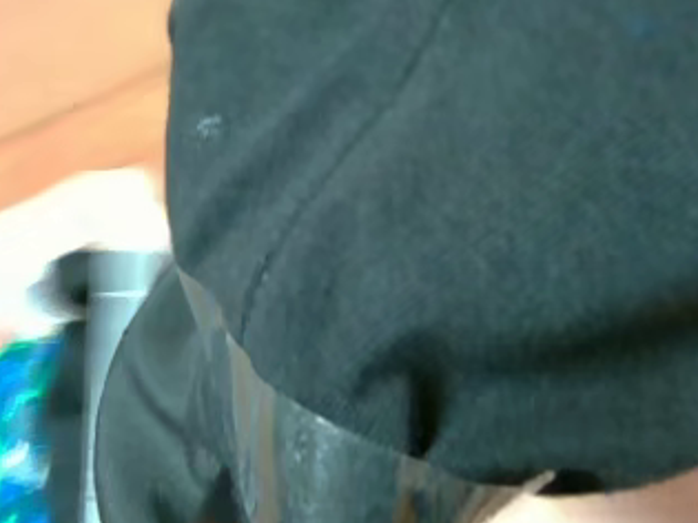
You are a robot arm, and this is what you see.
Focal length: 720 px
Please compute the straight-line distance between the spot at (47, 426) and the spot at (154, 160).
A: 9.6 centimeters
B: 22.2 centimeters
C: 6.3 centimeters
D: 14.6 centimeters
B

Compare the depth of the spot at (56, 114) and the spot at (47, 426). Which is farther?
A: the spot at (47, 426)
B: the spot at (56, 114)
B

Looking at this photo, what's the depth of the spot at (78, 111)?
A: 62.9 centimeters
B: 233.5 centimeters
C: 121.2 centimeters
A

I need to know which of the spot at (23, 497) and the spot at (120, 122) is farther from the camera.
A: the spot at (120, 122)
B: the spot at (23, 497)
A

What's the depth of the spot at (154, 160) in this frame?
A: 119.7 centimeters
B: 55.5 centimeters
B

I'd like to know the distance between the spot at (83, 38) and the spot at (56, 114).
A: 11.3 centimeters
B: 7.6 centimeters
A

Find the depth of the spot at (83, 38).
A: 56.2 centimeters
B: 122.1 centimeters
A

